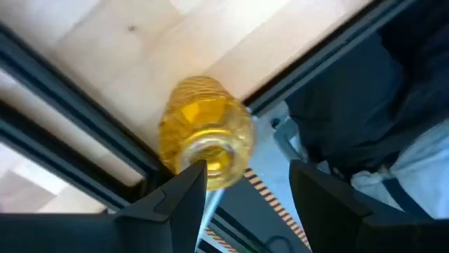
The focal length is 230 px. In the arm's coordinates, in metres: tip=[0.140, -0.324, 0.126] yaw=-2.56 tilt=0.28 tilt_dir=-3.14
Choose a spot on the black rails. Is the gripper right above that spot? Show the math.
Black rails: at (85, 120)
Where the gripper would land: (231, 137)
Gap right in the picture ≈ -0.113 m
Gap up in the picture ≈ -0.021 m (measured in the arm's xy plane; from this camera angle, the point appears above the landing spot)
Picture right, in the arm's axes = (cos(yaw), sin(yaw)) = (cos(-2.56), sin(-2.56)) = (-0.836, -0.549)
Picture up, in the arm's axes = (-sin(yaw), cos(yaw)) = (0.549, -0.836)
Move = gap right × picture right + gap up × picture up = -0.113 × (-0.836, -0.549) + (-0.021) × (0.549, -0.836) = (0.083, 0.080) m
New position = tip + move = (0.140, -0.324) + (0.083, 0.080) = (0.223, -0.244) m
Length of the move = √(0.083² + 0.080²) = 0.115 m
Lined up (within 0.02 m)? 0.115 ≥ 0.02, so no
